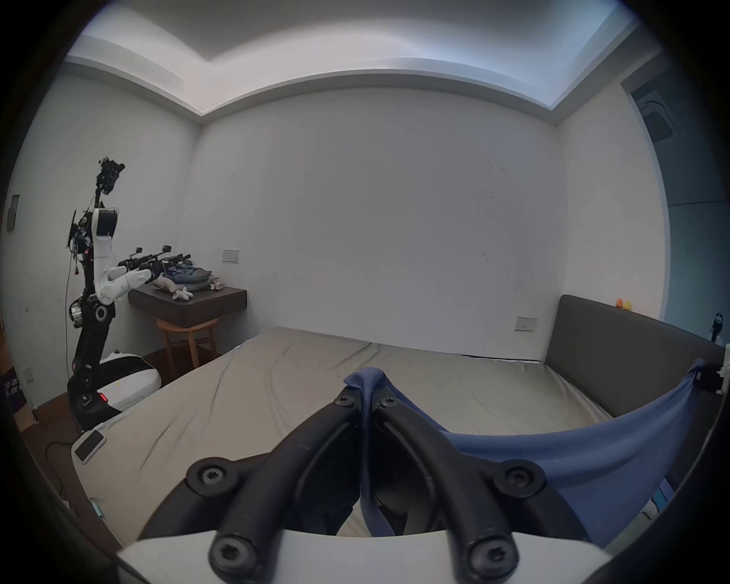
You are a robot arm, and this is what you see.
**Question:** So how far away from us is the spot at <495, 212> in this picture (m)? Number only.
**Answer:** 1.14

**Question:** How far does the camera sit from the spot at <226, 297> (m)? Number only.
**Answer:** 1.26

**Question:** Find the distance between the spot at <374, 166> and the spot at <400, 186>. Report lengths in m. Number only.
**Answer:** 0.21

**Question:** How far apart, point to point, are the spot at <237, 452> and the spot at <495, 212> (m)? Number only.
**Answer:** 1.66

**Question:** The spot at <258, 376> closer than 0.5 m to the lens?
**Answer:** Nope

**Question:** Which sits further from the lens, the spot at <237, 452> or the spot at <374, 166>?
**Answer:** spot at <374, 166>

